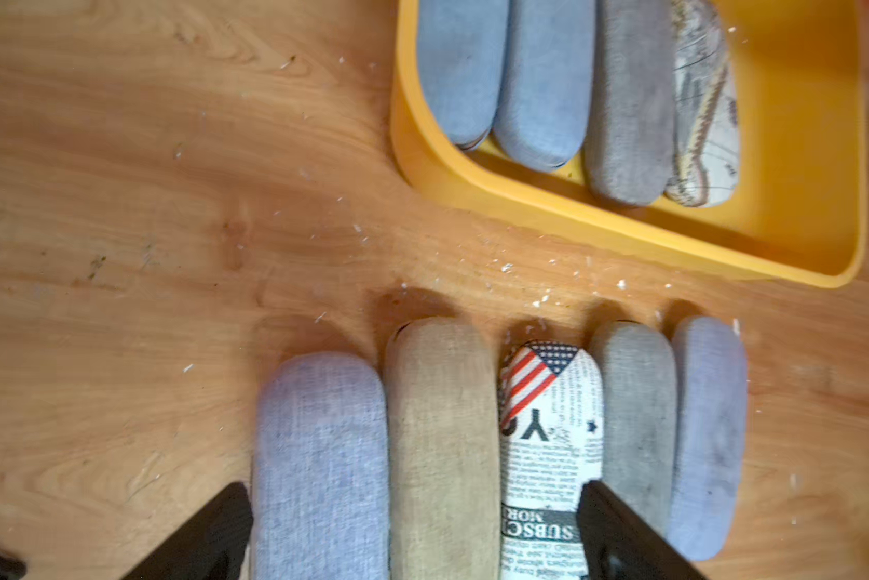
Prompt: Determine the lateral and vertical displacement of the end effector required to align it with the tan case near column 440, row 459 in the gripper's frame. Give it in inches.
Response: The sideways and vertical offset from the gripper's axis to the tan case near column 440, row 459 is 0.6 inches right and 2.2 inches down.

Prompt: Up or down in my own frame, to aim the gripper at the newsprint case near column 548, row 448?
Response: For pointing at the newsprint case near column 548, row 448, the required vertical shift in the gripper's frame is down.

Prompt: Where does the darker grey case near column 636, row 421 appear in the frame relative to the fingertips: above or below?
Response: In the frame, the darker grey case near column 636, row 421 is above the fingertips.

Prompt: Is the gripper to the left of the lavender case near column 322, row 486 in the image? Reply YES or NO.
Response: NO

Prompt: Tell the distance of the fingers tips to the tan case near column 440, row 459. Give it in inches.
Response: Looks like 3.3 inches.

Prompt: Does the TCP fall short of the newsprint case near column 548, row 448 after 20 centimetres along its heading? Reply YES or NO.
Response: NO

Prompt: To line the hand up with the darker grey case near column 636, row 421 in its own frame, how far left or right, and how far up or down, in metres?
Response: The gripper should go 0.141 metres right and 0.071 metres down.

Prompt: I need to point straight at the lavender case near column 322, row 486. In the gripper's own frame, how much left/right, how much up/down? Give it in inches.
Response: Aligning the claw with the lavender case near column 322, row 486 in the gripper frame takes 1.6 inches left and 2.1 inches down.

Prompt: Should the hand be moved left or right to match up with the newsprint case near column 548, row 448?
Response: Right, that's it.

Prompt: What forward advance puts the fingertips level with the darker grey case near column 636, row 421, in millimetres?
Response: 100 millimetres forward.

